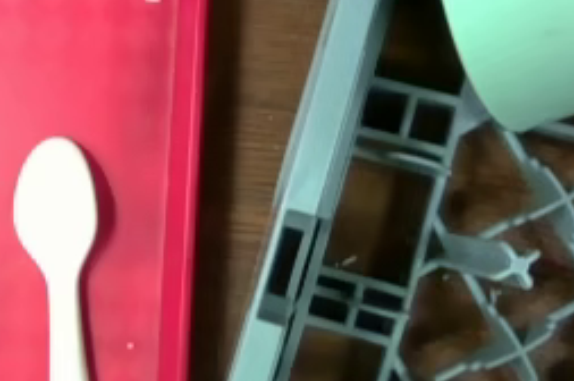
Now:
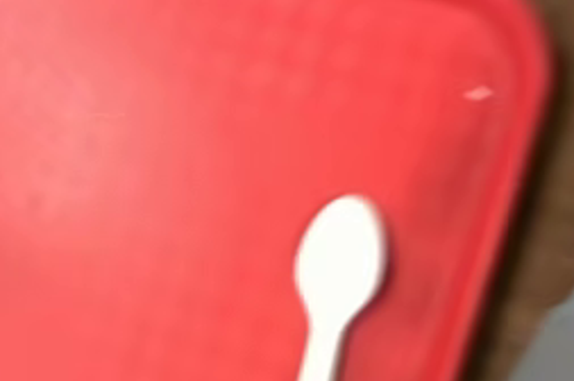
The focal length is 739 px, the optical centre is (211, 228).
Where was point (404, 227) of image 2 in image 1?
[111, 156]
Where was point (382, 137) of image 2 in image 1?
[69, 67]
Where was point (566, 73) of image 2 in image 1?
out of view
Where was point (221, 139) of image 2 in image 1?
out of view
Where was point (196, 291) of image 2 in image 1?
out of view
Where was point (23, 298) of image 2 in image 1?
out of view
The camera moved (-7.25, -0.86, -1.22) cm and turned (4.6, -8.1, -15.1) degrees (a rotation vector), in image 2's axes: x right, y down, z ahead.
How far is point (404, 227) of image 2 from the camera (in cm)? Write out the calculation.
Same point in image 1: (111, 156)
Lens distortion: small
Corrected for the turn = (111, 156) rotated by (-4.6, 8.1, 15.1) degrees = (229, 206)
Shift in x = 229 - 404 = -175 px
Pixels from centre = 229 - 211 = 18 px
Depth = (focal length · move right - pixels from centre · move ahead) / shift = (739 · (-7.25) - 18 · (-1.22)) / (-175) = (-5357.75 - (-21.96)) / (-175) = -5335.79 / (-175) = 30.5 cm
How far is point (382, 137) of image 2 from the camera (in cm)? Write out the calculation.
Same point in image 1: (69, 67)
Lens distortion: small
Corrected for the turn = (69, 67) rotated by (-4.6, 8.1, 15.1) degrees = (213, 112)
Shift in x = 213 - 382 = -169 px
Pixels from centre = 213 - 211 = 2 px
Depth = (focal length · move right - pixels from centre · move ahead) / shift = (739 · (-7.25) - 2 · (-1.22)) / (-169) = (-5357.75 - (-2.44)) / (-169) = -5355.31 / (-169) = 31.7 cm
